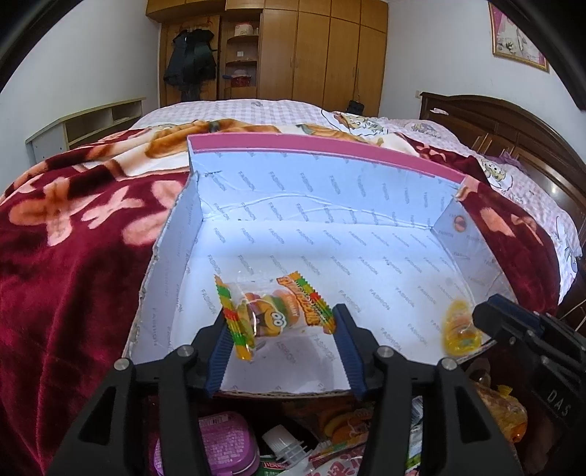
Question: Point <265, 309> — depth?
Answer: It's 10.6 cm away.

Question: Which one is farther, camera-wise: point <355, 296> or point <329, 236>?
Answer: Point <329, 236>, it's more distant.

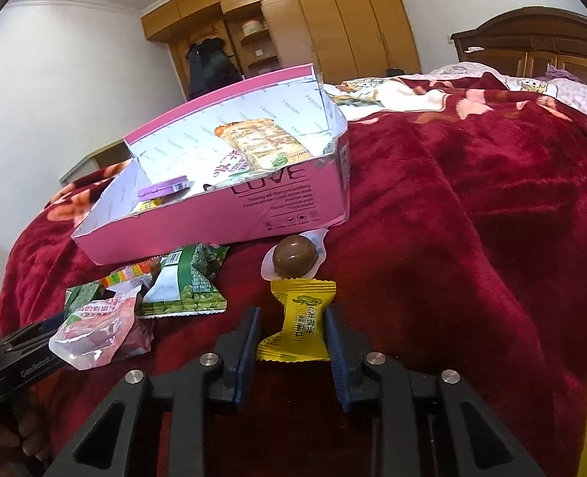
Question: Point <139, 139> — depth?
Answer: It's 28.1 cm away.

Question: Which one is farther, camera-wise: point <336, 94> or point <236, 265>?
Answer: Point <336, 94>, it's more distant.

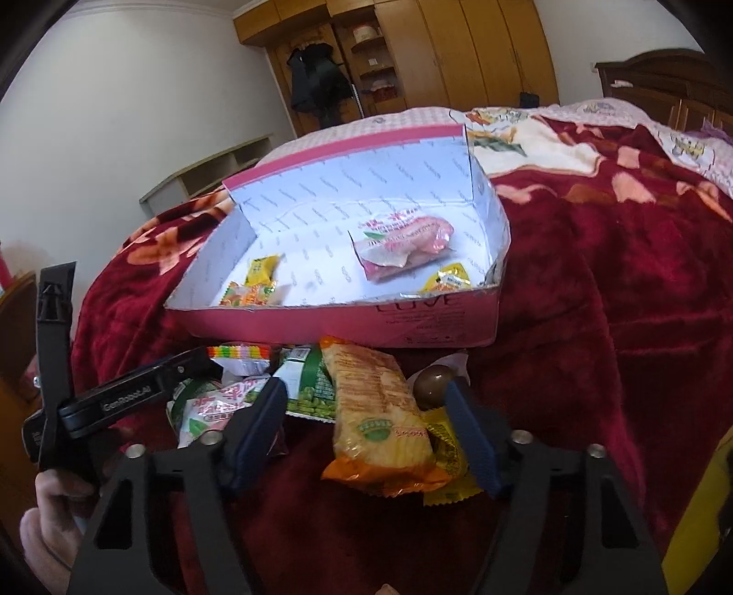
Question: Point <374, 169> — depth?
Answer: It's 24.8 cm away.

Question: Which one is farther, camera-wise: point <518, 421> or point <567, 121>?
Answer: Point <567, 121>, it's more distant.

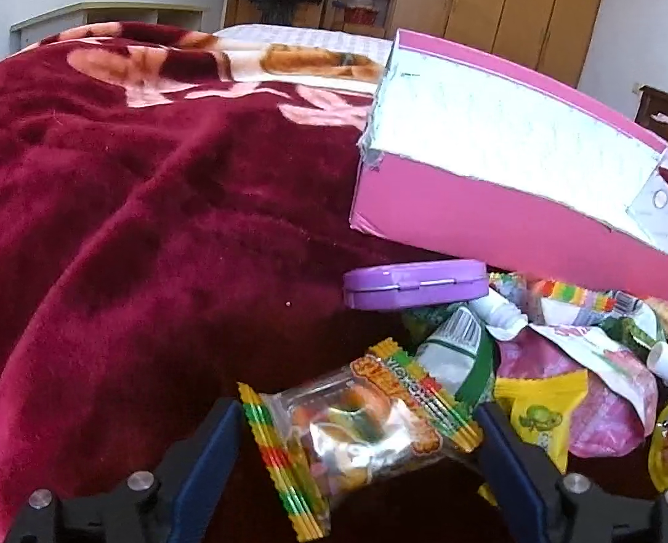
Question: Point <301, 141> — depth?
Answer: It's 24.8 cm away.

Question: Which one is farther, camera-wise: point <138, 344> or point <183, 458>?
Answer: Point <138, 344>, it's more distant.

